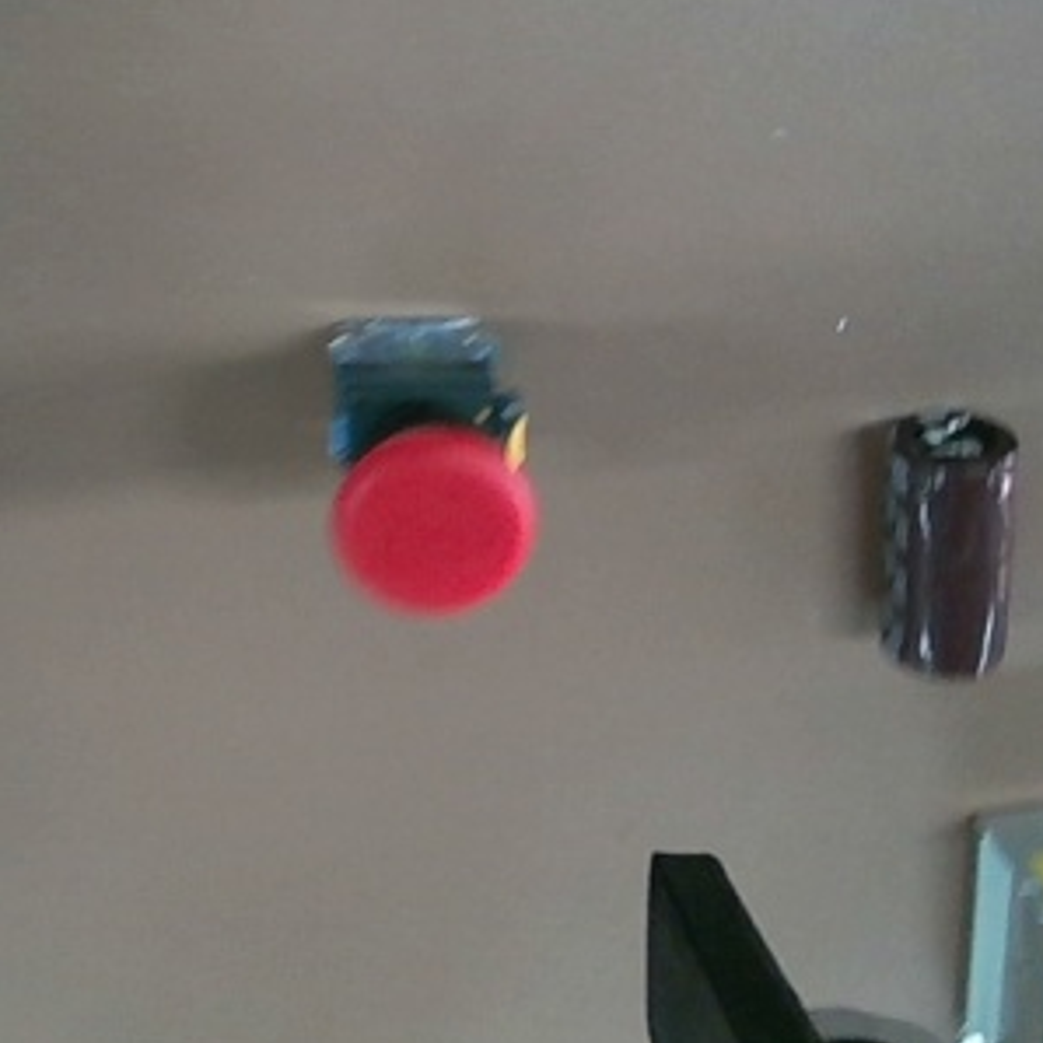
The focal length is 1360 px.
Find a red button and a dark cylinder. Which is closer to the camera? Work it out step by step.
Red button: at (428, 512), depth ≈ 25.4 cm
Dark cylinder: at (950, 484), depth ≈ 31.2 cm
Compare the depths: 25.4 < 31.2
Answer: red button
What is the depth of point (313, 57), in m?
0.29
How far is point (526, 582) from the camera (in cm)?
34.7
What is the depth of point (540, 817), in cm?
37.7
